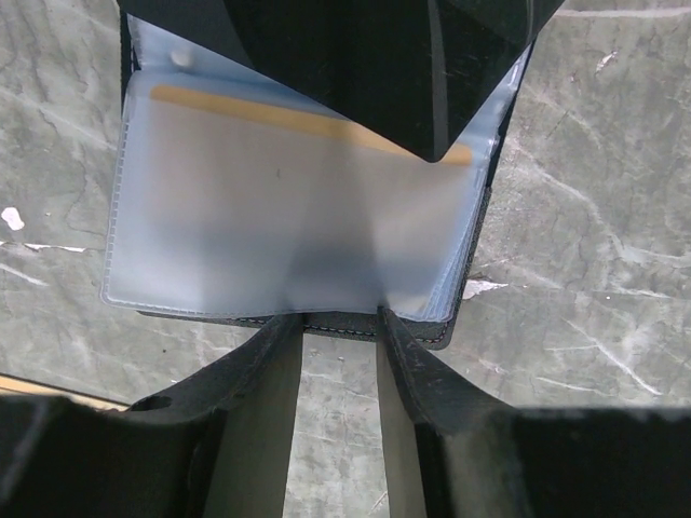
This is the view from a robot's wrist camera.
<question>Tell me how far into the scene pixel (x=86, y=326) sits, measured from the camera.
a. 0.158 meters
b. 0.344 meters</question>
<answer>a</answer>
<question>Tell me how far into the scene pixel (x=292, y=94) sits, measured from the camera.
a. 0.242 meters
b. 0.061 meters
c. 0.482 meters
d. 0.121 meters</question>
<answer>d</answer>
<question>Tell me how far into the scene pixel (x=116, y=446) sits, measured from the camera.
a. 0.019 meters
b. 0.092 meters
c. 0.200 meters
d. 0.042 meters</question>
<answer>d</answer>
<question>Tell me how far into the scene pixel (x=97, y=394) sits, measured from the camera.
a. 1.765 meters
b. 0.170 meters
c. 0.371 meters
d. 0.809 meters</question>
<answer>b</answer>
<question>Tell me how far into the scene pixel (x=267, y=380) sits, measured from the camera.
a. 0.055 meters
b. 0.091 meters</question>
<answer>b</answer>
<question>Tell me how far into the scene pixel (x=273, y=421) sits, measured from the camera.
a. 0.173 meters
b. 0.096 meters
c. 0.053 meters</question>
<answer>b</answer>
